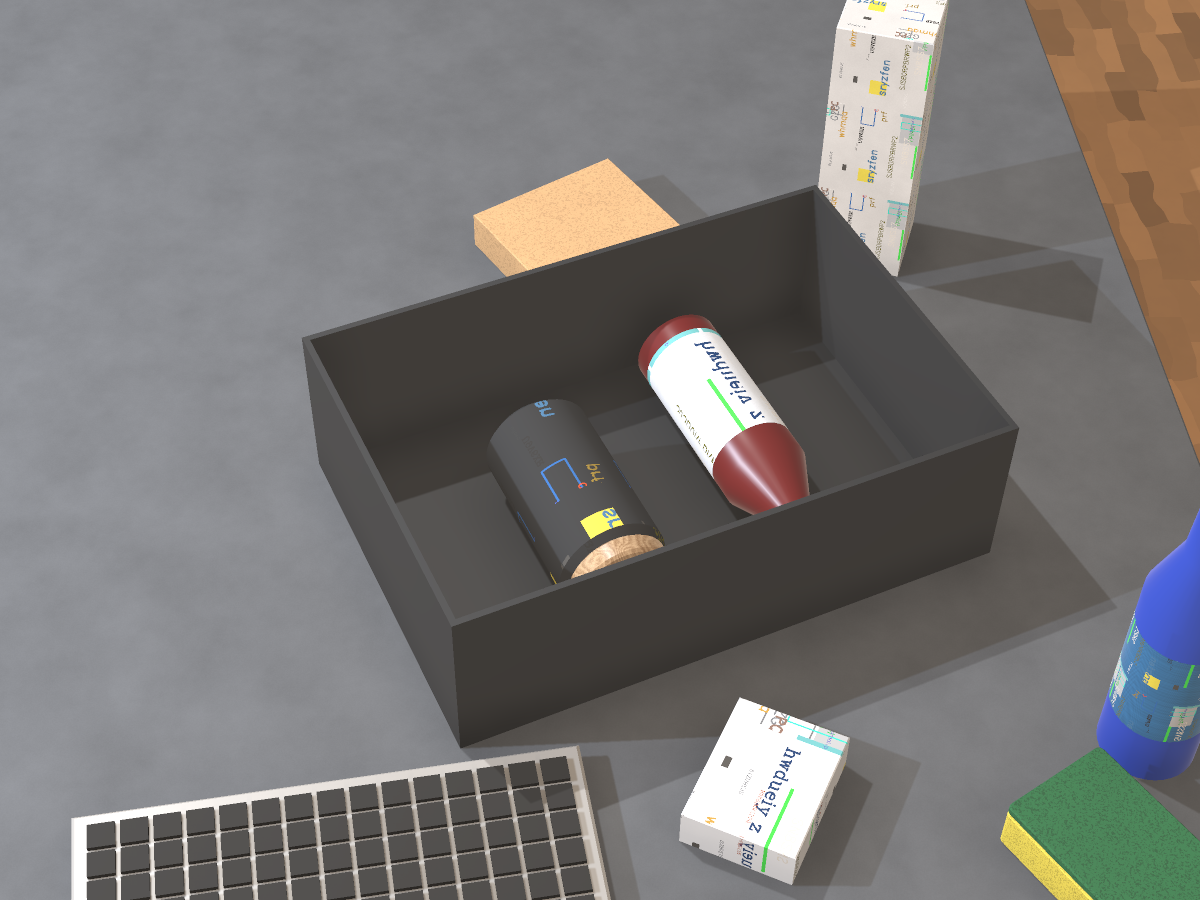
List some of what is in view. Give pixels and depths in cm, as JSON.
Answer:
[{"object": "bottle", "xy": [724, 415], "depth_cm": 132.0}, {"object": "jar", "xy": [568, 490], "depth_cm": 125.3}]

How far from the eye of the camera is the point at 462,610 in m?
1.277

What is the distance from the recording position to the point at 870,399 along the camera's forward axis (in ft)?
4.616

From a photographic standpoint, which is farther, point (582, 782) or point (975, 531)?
point (975, 531)

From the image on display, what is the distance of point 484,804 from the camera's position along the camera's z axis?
1160 mm

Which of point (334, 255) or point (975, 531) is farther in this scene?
point (334, 255)

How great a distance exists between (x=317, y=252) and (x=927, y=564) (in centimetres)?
53.6

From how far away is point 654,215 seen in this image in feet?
4.940

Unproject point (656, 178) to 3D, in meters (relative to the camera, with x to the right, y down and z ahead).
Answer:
(0.045, -0.217, 1.584)

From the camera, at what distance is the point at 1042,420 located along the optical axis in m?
1.403

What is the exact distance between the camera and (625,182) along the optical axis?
1.532 metres

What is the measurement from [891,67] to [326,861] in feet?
2.172

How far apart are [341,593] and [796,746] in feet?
1.044

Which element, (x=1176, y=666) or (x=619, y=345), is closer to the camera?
(x=1176, y=666)

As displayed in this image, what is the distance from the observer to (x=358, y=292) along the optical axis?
1489 mm

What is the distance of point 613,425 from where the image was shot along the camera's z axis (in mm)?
1392

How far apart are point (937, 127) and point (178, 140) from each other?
622 mm

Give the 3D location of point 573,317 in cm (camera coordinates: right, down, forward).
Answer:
(-1.8, -9.2, 137.2)
